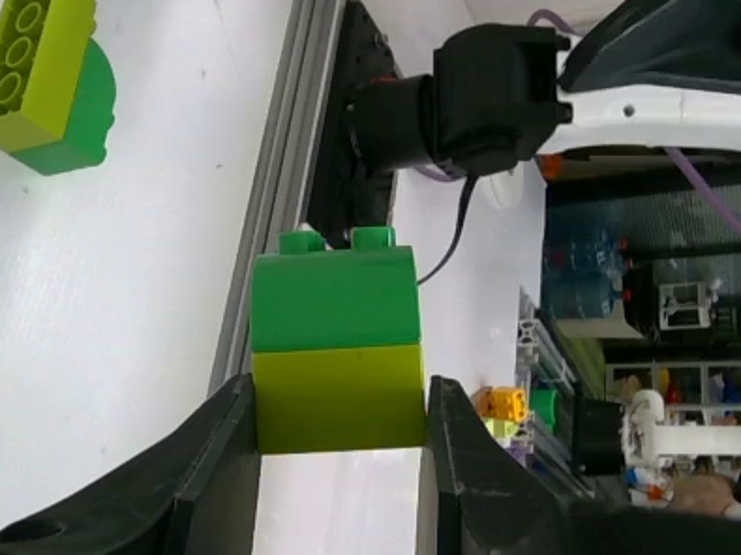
Scanning this photo from bottom to top, which do you reach first, the green brick seen at (316,297) or the yellow-green brick seen at (44,29)? -> the green brick
Which side of the green brick seen at (316,297), left or right as the camera sees it, would you poke so that it slides closer to the yellow-green brick seen at (44,29)? -> right
If you slide a card upward over the picture from the bottom, which of the green brick seen at (316,297) or the yellow-green brick seen at (44,29) disappears sooner? -> the green brick
Say someone nudges the yellow-green brick seen at (44,29) straight away from the middle of the picture. Would it slide left or right? -> left
If the camera moved only as far as the green brick seen at (316,297) is away, would it still fall short of the yellow-green brick seen at (44,29)? -> yes
With only the camera's flash as light, would the green brick seen at (316,297) receive more flash light than the yellow-green brick seen at (44,29)? -> yes
